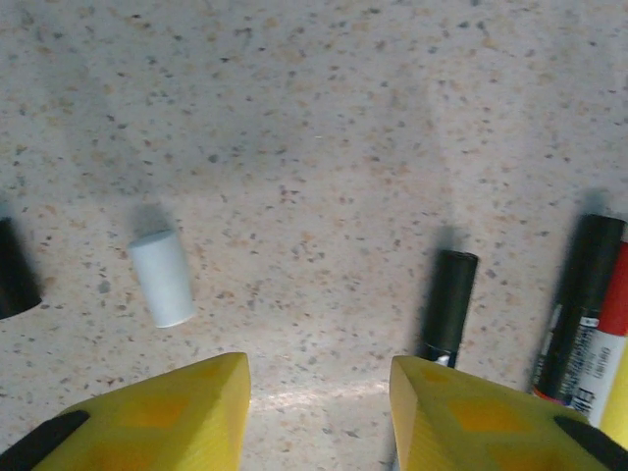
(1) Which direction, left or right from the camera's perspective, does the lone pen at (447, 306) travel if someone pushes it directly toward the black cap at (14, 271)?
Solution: Left
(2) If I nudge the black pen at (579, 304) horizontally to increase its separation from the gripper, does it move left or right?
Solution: Right
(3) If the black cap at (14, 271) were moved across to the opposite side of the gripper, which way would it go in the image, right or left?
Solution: Right
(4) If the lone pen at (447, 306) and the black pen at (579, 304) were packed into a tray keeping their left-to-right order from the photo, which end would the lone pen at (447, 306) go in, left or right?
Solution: Left
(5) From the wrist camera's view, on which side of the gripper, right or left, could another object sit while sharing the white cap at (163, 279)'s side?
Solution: Left
